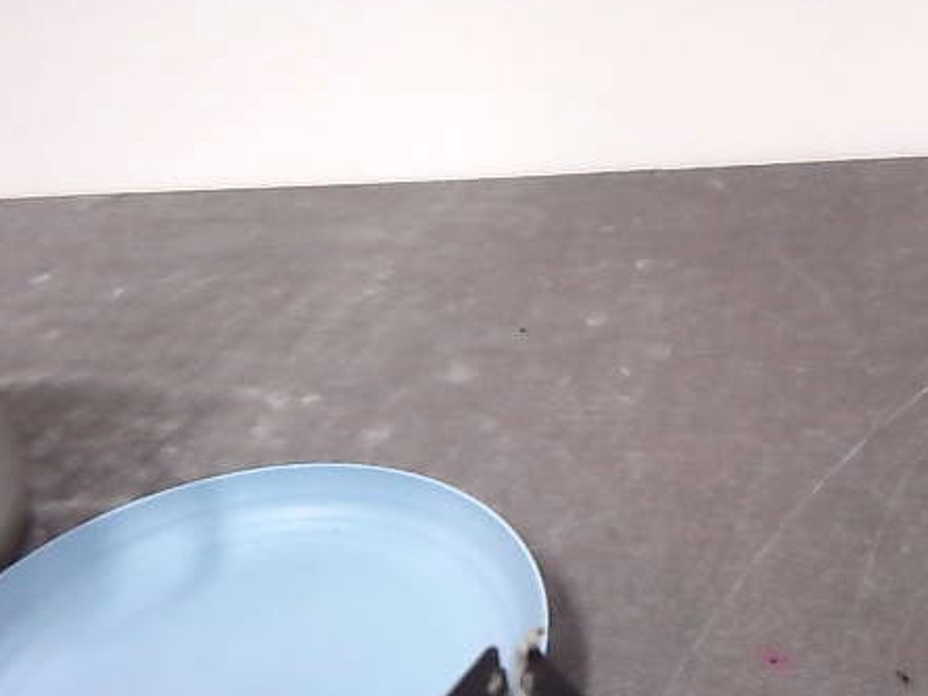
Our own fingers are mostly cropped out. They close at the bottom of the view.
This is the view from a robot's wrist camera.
How long is a straight line from the fingertips to the blue plate at x=203, y=661 in m?

0.210 meters.

